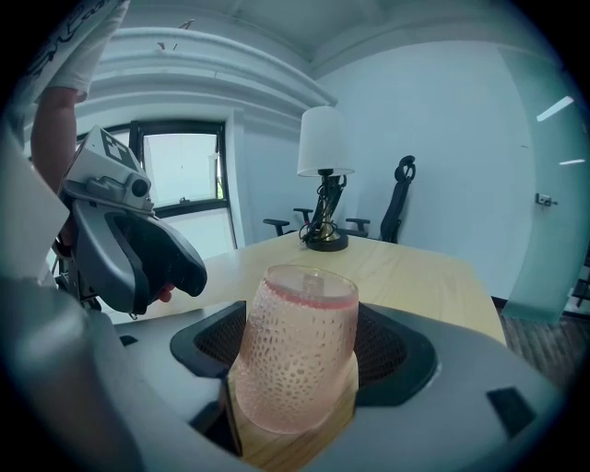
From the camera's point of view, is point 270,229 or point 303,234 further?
point 270,229

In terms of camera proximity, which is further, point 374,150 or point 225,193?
point 225,193

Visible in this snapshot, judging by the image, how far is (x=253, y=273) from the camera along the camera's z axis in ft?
0.943

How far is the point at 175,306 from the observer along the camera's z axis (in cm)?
17.5

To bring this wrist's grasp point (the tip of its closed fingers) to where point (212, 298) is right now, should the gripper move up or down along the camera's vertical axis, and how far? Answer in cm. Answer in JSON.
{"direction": "down", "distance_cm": 5.5}

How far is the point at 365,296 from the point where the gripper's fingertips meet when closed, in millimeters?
153

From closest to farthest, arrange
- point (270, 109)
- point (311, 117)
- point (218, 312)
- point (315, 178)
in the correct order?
point (218, 312) < point (311, 117) < point (270, 109) < point (315, 178)

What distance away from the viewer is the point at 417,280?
0.677 ft

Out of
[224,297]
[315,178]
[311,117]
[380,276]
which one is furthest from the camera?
[315,178]

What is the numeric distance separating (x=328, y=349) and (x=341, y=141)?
386 mm

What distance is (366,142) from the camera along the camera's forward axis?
1.169 m

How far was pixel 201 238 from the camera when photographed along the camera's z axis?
136.0 cm

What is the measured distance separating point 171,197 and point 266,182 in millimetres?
1112

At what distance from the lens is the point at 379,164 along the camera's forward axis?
114.7 centimetres

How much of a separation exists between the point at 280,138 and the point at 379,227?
4.907ft

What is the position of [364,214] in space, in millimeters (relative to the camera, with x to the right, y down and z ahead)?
(730, -228, 1387)

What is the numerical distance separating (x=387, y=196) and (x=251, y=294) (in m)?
1.427

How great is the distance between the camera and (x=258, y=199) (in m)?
1.443

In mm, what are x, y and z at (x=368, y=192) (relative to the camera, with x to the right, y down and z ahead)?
(741, -447, 1303)

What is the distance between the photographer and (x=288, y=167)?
1.601m

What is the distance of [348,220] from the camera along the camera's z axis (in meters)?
1.410

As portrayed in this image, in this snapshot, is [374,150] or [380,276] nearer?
[380,276]

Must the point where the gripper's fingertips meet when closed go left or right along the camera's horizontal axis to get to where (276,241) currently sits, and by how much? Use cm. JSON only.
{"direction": "left", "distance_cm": 6.4}

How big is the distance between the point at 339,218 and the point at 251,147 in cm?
126.3

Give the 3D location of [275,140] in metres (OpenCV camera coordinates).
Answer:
(-0.242, -1.100, 1.416)

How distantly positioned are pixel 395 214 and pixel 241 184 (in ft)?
4.277

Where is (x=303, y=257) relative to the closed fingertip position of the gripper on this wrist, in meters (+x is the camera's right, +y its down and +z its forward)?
(0.026, 0.003, 0.244)
